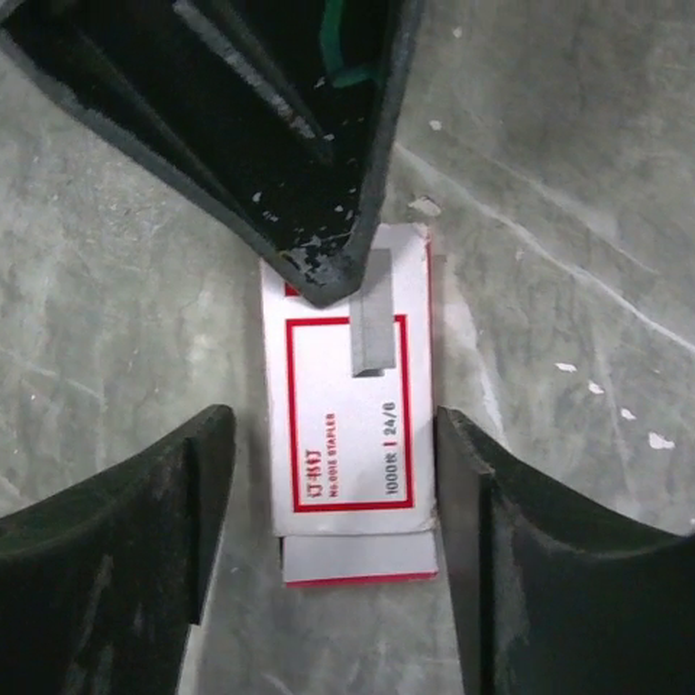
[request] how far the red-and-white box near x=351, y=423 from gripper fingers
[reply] 1.0 cm
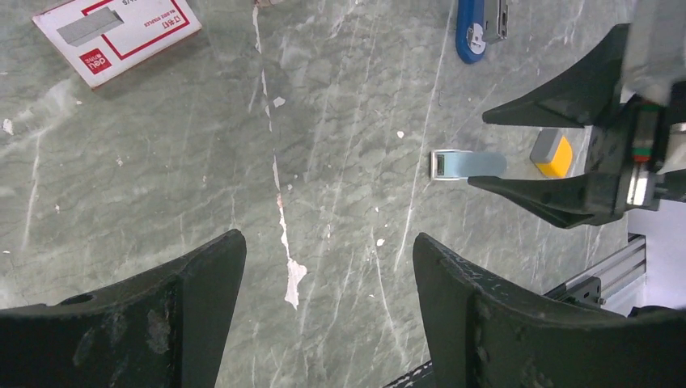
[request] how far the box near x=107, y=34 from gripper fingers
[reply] 15.5 cm
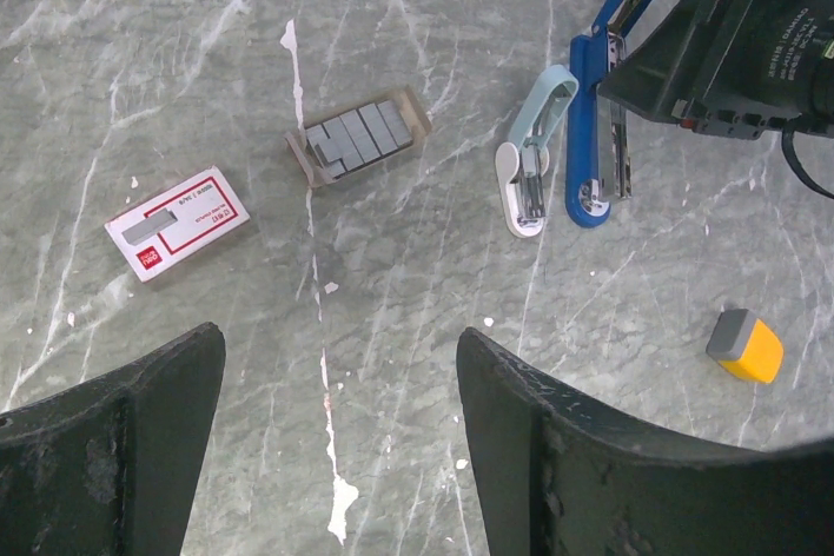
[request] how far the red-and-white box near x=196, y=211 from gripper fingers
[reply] 16.6 cm
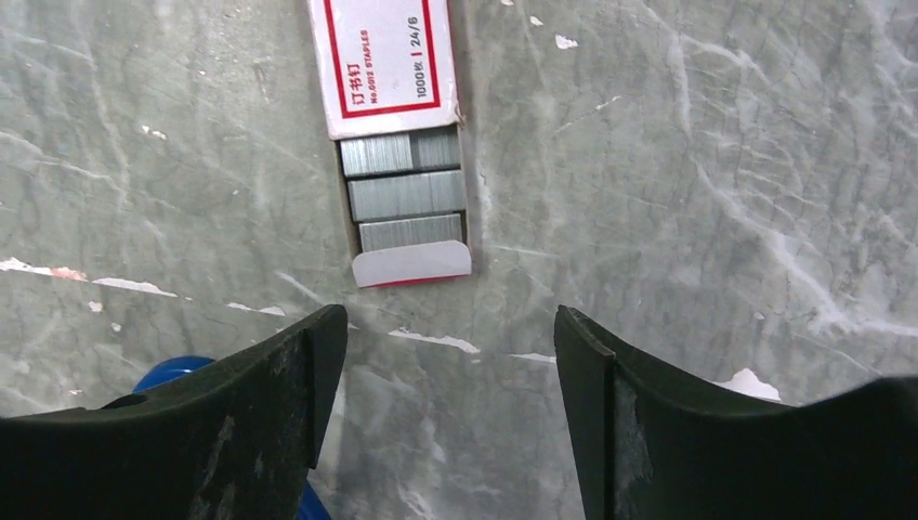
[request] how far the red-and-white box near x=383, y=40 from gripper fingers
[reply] 8.2 cm
